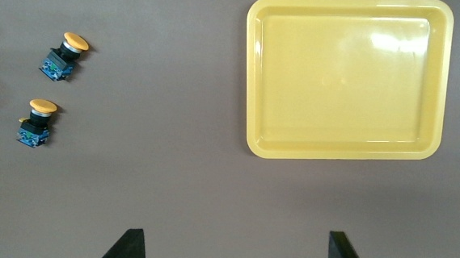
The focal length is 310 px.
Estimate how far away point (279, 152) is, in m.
0.536
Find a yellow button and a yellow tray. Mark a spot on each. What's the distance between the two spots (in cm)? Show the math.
Yellow button: pixel (73, 38), depth ≈ 50.6 cm
Yellow tray: pixel (348, 73), depth ≈ 54.0 cm
Offset across the image ≈ 46.0 cm
Depth offset = 54.0 - 50.6 = 3.4 cm
Distance = √(offset across the image² + depth offset²) = √(46.0² + 3.4²) = 46.1 cm
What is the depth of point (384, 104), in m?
0.550
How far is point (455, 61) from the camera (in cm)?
53.6
